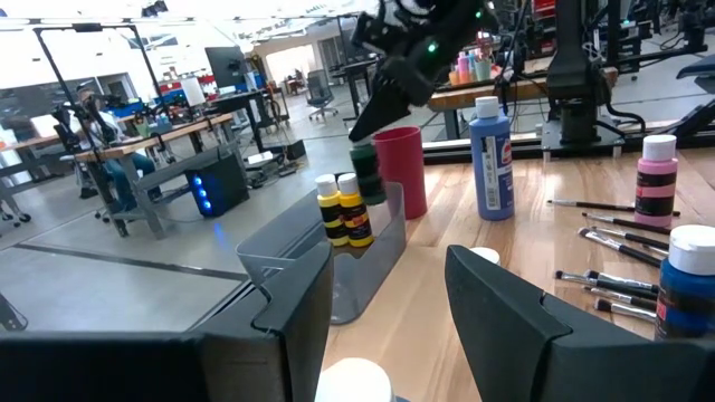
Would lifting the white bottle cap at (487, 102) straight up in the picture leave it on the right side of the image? yes
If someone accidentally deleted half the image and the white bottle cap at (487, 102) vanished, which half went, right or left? right
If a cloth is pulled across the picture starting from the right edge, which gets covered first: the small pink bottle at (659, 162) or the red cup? the small pink bottle
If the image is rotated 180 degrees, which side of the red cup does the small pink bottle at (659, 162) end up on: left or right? left
